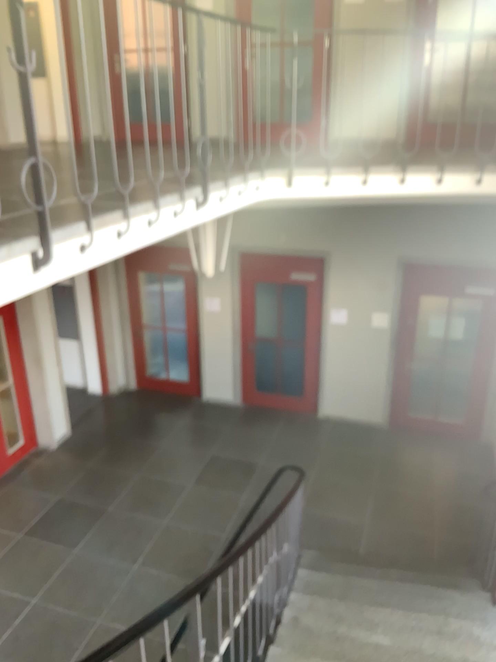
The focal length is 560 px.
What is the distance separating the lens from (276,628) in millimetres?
3596

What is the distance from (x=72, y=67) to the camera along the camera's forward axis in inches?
81.8

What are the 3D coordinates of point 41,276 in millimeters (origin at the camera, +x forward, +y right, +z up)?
(2156, -797, 201)

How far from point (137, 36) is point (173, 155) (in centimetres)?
68

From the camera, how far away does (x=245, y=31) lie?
11.4ft

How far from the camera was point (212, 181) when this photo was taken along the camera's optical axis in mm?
3688

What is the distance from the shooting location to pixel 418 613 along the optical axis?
4074mm

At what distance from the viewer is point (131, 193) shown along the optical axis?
2.90m

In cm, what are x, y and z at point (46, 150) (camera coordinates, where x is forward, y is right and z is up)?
(205, -74, 65)

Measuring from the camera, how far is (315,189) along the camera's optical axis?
13.9 ft

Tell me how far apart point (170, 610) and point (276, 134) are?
315cm

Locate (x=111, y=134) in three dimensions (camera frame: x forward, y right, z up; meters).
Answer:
(2.38, -0.58, 0.82)

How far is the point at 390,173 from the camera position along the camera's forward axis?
4.29 metres

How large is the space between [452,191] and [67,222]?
124 inches

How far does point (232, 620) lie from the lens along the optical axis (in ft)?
8.03

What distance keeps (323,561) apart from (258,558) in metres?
2.21

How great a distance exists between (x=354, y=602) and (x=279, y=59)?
3.91m
